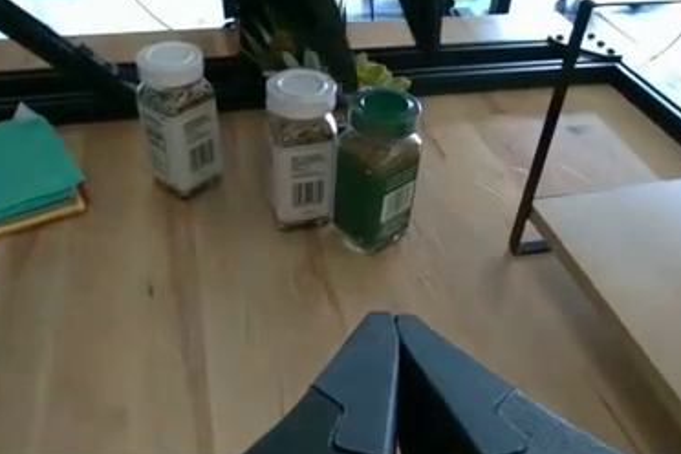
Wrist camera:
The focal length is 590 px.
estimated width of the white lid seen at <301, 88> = 43 millimeters.
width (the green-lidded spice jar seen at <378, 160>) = 53 millimeters.
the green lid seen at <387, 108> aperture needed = 43 millimeters.
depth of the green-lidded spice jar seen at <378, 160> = 370 millimeters.
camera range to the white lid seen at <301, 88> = 376 millimeters.
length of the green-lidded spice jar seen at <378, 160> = 112 millimeters.
